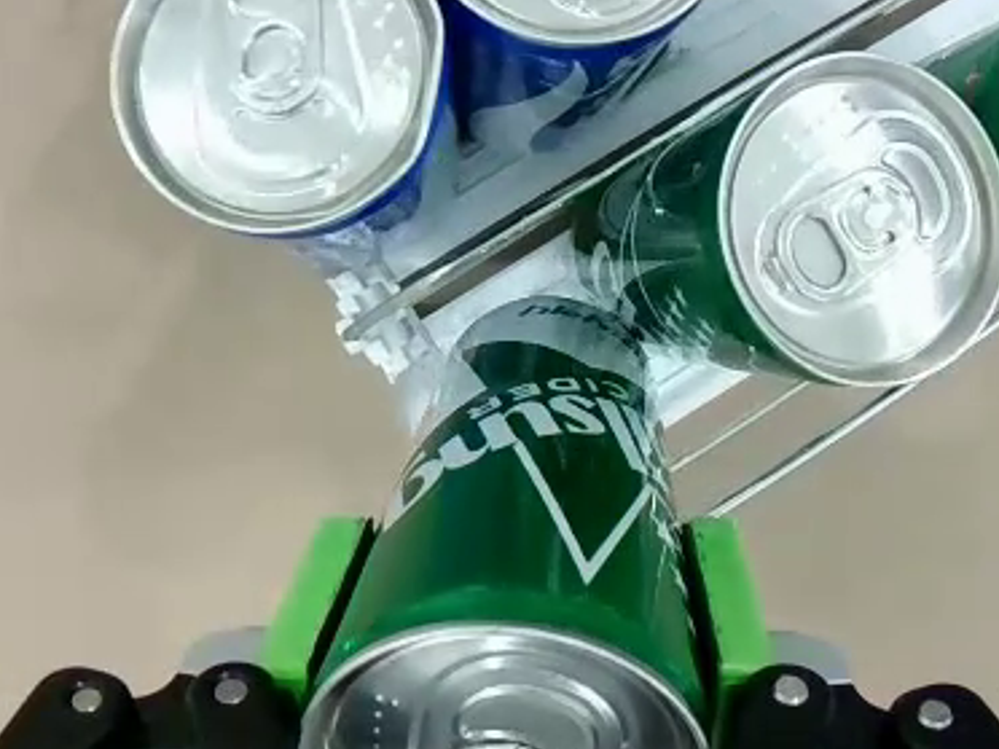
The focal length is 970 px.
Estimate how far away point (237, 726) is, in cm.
9.7
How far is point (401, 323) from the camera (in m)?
0.280
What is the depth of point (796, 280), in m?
0.144
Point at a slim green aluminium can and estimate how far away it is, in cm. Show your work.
Pixel: (820, 234)
Opposite edges: (731, 116), (891, 383)
Span in pixels = sqrt((891 - 731)**2 + (383 - 116)**2) = 311 px
True span ~ 4.9 cm
Distance = focal length * true span / span in pixels = 970 * 4.9 / 311 = 15.3 cm
